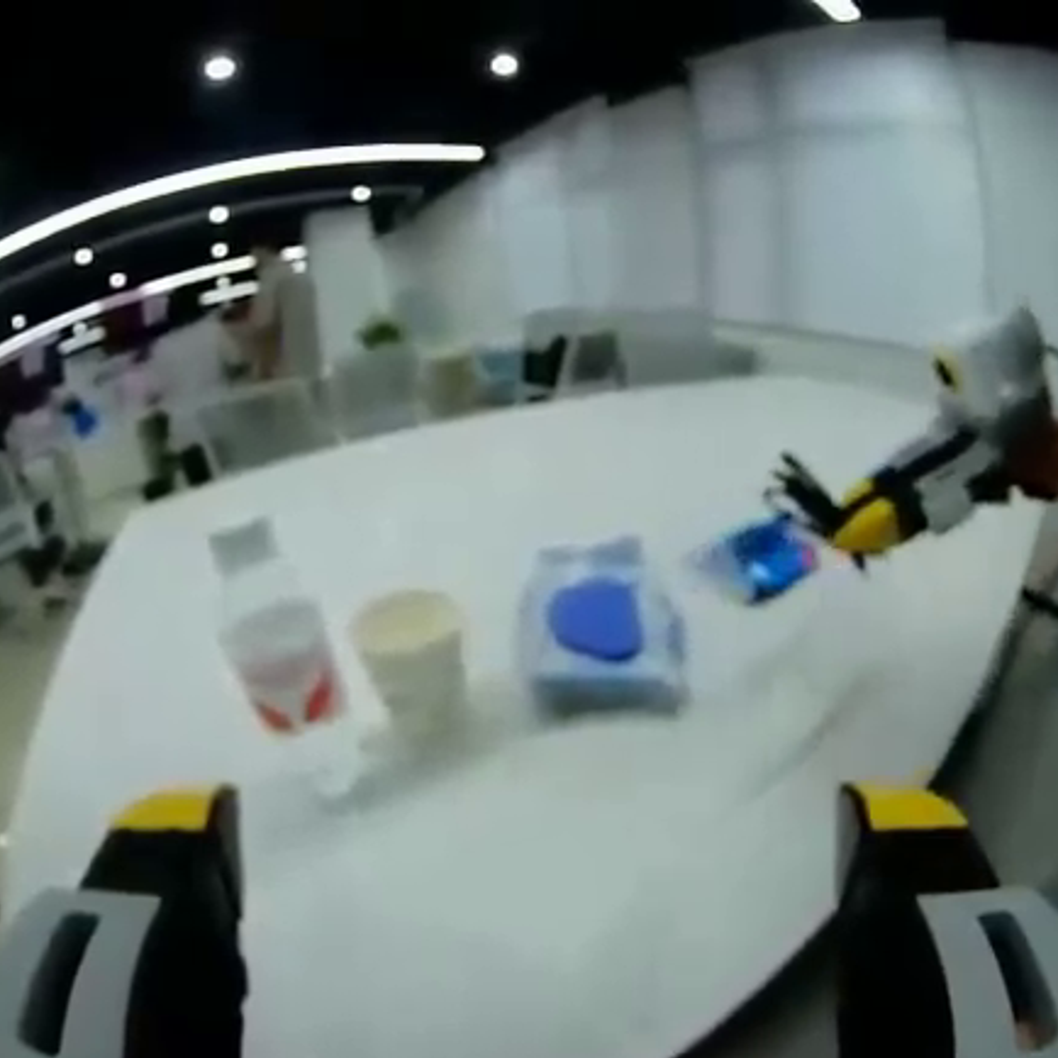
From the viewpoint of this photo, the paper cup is 29 cm away.
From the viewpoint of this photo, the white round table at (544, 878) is 23 cm away.
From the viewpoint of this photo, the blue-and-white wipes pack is 42 cm away.
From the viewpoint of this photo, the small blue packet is 48 cm away.
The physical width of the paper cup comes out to 6 cm.
